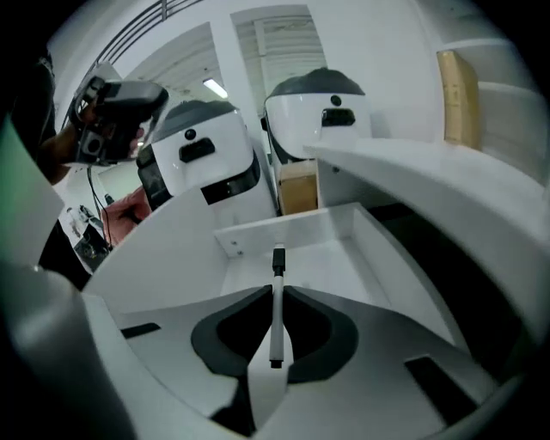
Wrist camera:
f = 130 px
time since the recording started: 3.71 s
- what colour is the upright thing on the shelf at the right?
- yellowish tan
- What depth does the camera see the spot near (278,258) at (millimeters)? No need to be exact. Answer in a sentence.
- The spot near (278,258) lies at roughly 124 millimeters from the camera.
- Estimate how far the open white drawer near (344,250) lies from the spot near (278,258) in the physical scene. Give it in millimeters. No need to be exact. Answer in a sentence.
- The real-world distance between the spot near (278,258) and the open white drawer near (344,250) is approximately 181 millimeters.
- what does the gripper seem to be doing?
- it seems to be holding a marker over an open white drawer, maybe to put it in or take it out.
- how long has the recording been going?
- it's been going for 3.71 seconds.
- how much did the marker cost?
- there's no way to tell the marker's price from the photo.
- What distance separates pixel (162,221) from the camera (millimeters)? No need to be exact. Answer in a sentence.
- Looking through the camera, pixel (162,221) is about 140 millimeters away.
